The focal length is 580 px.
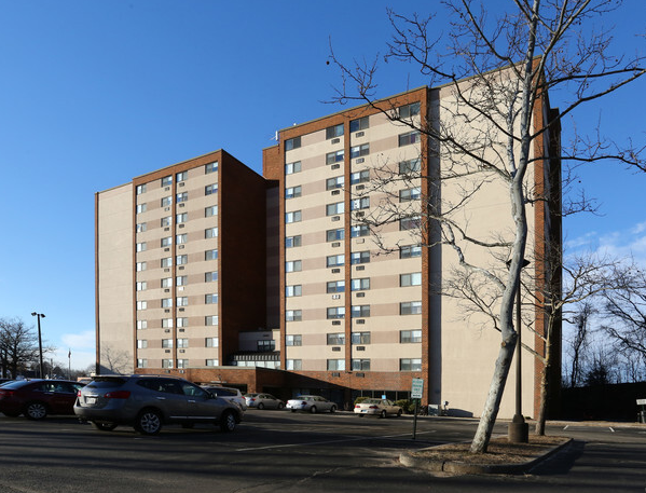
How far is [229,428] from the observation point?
56.4 ft

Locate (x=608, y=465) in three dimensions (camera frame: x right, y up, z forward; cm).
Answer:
(610, -467, 1241)

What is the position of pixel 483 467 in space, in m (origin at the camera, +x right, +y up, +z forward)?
(2.92, -4.01, 10.58)

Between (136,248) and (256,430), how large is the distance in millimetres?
55625

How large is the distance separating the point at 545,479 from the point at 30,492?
823 cm

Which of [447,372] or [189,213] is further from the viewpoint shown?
[189,213]

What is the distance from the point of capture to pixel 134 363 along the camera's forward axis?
226 feet

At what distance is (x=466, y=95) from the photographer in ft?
123

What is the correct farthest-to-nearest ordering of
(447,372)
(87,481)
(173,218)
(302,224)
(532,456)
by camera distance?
(173,218) > (302,224) > (447,372) > (532,456) > (87,481)

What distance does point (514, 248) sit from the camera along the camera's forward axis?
13.1 metres

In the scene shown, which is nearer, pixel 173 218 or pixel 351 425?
pixel 351 425

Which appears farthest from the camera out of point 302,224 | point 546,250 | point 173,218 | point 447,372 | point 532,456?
point 173,218

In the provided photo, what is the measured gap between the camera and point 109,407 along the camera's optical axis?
48.4 ft

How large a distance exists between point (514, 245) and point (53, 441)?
1124cm

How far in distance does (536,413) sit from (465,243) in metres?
13.1

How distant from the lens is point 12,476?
29.2ft

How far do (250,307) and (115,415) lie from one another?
49019mm

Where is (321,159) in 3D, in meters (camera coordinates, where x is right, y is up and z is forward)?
(-0.10, 8.20, 54.76)

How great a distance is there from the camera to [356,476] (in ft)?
33.2

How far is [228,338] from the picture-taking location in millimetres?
60242

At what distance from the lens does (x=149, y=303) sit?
67.8 meters

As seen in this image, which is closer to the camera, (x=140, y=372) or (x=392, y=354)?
(x=392, y=354)

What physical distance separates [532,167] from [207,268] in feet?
114
